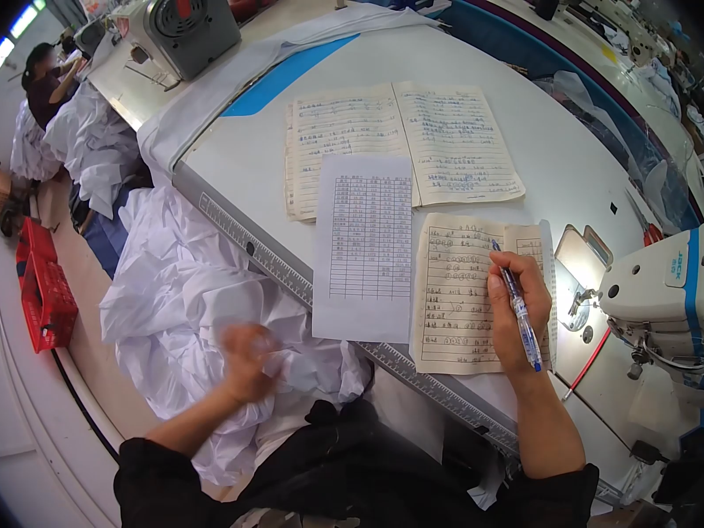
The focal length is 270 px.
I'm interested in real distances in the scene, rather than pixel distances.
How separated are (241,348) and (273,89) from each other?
37.7cm

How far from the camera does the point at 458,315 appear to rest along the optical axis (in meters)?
0.264

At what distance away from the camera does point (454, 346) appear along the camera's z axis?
25.9 cm

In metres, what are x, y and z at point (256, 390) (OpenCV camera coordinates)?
(-0.134, 0.177, 0.335)

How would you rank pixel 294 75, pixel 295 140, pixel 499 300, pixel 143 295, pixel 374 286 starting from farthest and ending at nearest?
pixel 143 295 > pixel 294 75 > pixel 295 140 > pixel 374 286 > pixel 499 300

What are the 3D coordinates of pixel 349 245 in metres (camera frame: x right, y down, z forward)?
(-0.002, -0.020, 0.289)

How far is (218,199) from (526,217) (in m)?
0.394

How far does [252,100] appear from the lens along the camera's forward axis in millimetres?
337

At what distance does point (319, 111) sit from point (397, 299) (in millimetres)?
256

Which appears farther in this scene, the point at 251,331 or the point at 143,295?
the point at 143,295

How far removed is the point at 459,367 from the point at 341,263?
167 mm

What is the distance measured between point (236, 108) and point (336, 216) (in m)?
0.248

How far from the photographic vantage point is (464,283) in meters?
0.269

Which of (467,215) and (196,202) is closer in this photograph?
(467,215)

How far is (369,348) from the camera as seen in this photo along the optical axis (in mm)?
283

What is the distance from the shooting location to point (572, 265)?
0.267 m

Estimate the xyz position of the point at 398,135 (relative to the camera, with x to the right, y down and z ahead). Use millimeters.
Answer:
(56, -156, 301)

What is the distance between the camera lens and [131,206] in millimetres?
624

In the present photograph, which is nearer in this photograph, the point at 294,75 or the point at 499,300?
the point at 499,300

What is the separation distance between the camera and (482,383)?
253mm

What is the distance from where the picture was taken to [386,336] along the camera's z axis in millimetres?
274

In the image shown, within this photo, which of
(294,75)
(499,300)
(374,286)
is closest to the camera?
(499,300)

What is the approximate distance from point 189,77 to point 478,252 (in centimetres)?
58.1
